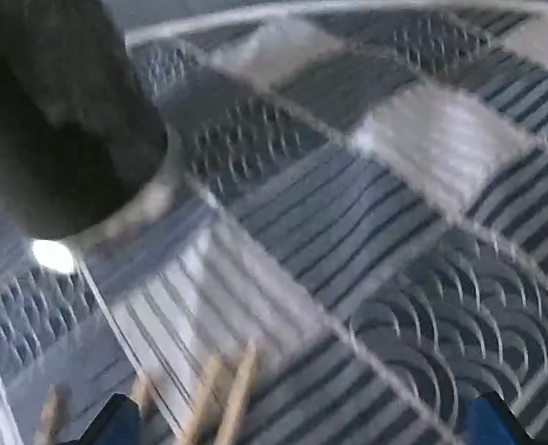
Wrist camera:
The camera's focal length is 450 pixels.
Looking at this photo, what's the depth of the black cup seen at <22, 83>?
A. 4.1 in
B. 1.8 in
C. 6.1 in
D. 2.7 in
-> C
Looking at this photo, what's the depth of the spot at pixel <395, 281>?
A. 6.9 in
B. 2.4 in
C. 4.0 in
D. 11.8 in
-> A
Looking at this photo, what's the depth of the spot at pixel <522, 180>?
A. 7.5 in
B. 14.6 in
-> A
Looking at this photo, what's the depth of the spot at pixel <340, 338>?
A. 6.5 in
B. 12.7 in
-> A
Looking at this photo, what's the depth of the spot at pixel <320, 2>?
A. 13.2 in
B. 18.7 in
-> A
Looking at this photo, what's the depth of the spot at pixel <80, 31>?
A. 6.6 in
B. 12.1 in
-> A
